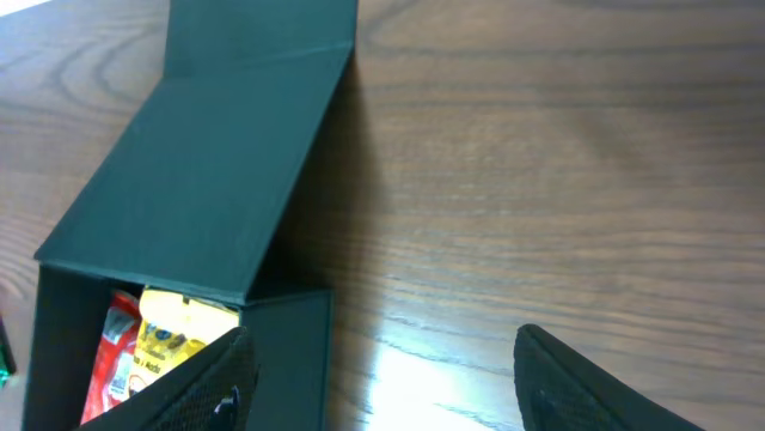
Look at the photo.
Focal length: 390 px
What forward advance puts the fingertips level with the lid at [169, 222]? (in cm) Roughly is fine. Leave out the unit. 14
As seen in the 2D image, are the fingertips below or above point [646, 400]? above
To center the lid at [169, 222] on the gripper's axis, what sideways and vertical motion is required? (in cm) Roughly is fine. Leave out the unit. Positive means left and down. [13, 3]
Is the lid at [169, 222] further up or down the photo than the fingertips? up
